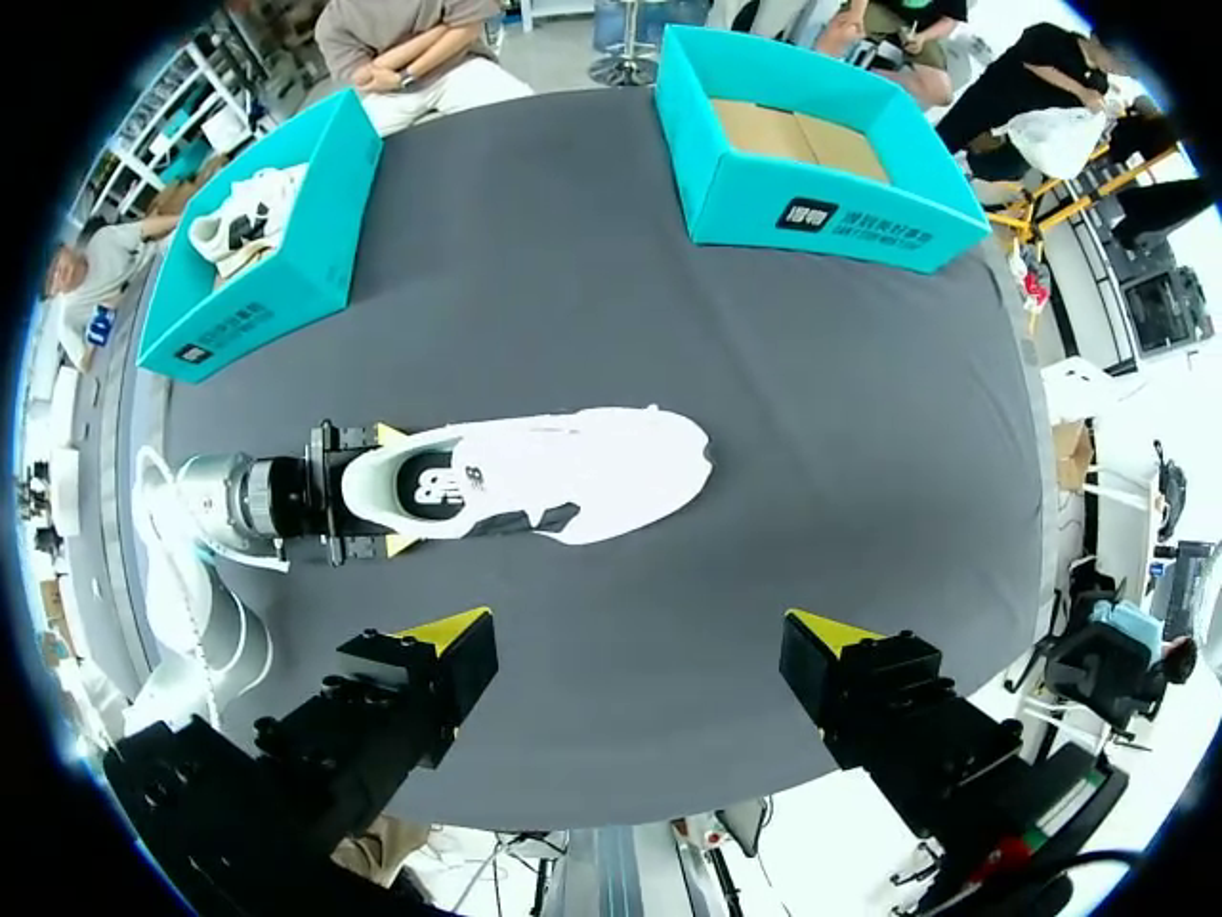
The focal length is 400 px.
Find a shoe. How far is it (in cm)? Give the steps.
Position in the image: (592, 476)
Edges: (520, 419), (532, 529)
Size in pixels = sqrt((532 - 520)^2 + (529 - 419)^2) = 111 px
Actual size: about 8.2 cm
Depth = focal length * actual size / size in pixels = 400 * 8.2 / 111 = 29.5 cm
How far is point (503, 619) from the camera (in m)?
0.347
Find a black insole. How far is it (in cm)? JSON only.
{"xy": [440, 507], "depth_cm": 31.0}
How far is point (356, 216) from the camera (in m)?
0.326
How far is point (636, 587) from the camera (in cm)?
36.0
